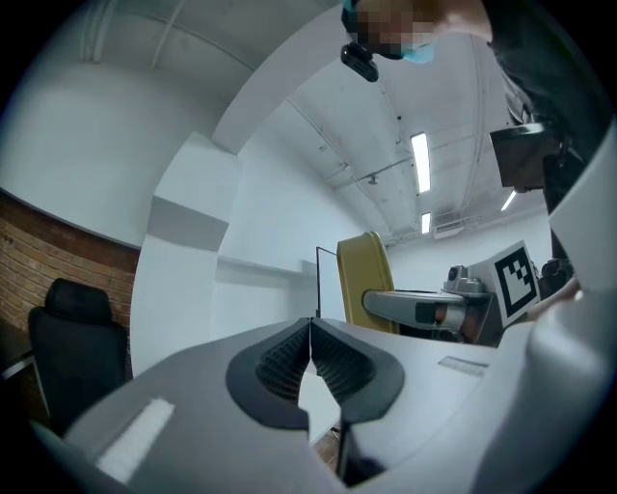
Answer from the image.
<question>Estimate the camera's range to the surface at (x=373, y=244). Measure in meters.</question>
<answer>0.177 m</answer>
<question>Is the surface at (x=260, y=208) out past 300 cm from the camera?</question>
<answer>nope</answer>
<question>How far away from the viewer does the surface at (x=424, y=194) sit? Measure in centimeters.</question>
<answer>277.0 cm</answer>
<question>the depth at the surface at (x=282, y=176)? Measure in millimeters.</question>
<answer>1497 mm</answer>
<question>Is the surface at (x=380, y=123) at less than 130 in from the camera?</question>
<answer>yep</answer>
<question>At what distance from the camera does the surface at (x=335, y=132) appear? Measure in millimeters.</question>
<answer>1712 mm</answer>
